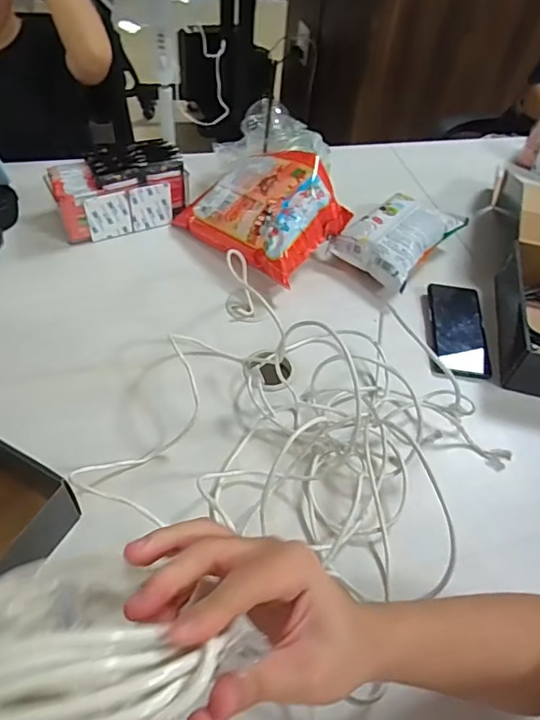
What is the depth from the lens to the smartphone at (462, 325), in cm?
73.6
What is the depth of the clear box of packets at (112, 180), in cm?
82.0
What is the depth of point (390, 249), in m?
0.789
